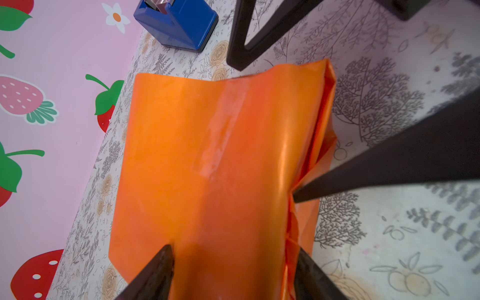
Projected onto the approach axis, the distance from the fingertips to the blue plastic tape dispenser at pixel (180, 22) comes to 23.5 cm.
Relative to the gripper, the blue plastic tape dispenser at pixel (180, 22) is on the left.
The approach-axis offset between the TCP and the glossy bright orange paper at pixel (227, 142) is 2.5 cm.
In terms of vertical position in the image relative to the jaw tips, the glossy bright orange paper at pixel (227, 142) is further up.
